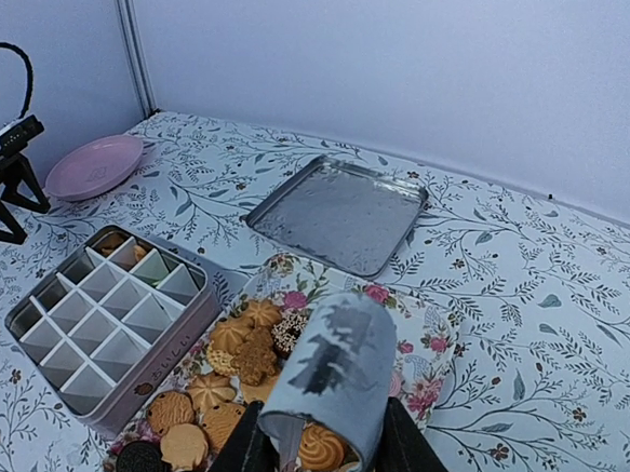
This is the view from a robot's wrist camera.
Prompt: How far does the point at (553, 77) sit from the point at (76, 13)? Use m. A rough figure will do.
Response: about 0.87 m

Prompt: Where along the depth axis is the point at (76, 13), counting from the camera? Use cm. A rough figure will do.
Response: about 55 cm

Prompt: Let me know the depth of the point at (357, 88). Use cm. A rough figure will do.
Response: about 55 cm

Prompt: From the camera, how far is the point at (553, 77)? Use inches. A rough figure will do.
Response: about 15 in

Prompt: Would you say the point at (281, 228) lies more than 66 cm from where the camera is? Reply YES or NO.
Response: NO

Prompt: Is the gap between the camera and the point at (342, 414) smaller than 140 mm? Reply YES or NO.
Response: YES

